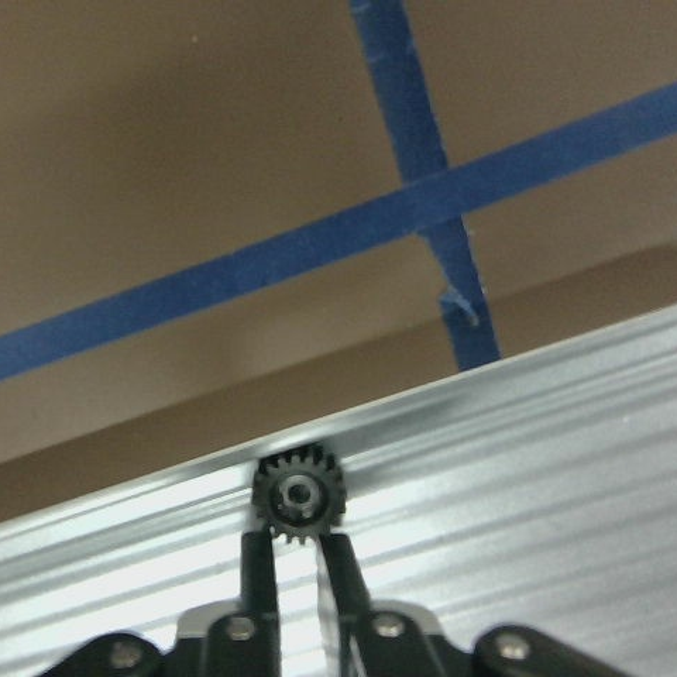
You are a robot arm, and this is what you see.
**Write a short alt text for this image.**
A small dark gear at the tips of a gripper on ridged metal, beside a brown surface marked with blue tape.

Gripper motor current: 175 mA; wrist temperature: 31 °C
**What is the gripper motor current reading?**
175 mA

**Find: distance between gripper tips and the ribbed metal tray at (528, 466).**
Close to 0.061 m.

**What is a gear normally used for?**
Passing on turning motion in a machine

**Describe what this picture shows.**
A robot gripper's two dark fingers are at a small dark gear on a ridged silver metal surface, next to a brown surface with crossing strips of blue tape.

